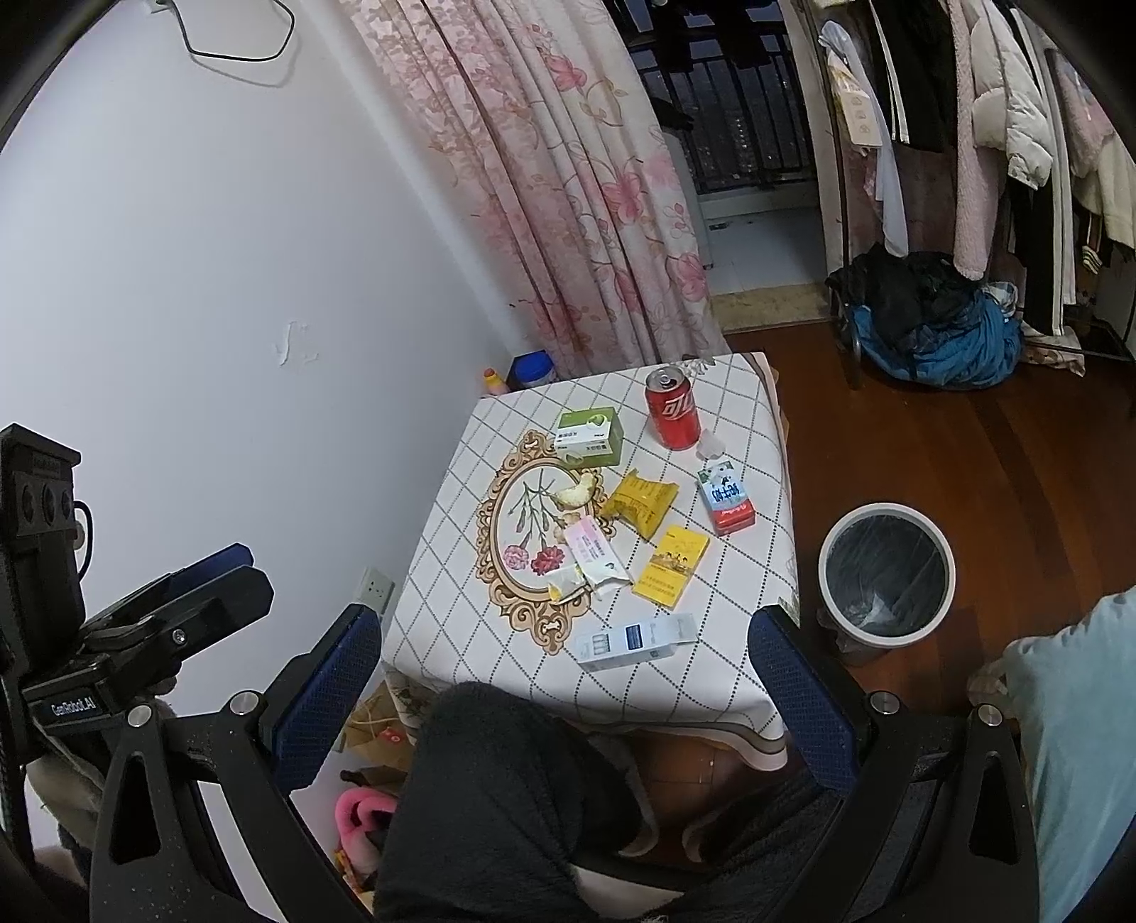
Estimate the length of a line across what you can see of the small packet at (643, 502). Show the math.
Actual size ≈ 7.3 cm
Edges: (617, 487), (664, 514)
Apparent size = √((664 - 617)² + (514 - 487)²) = 54 px
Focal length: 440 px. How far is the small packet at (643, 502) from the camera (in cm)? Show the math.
Distance = focal length · actual size / apparent size = 440 · 7.3 / 54 = 59.5 cm
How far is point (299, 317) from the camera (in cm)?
73.9
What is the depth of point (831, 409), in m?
1.055
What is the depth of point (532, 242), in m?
1.049
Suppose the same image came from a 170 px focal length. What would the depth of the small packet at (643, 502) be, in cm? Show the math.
Distance = focal length · actual size / apparent size = 170 · 7.3 / 54 = 23.0 cm
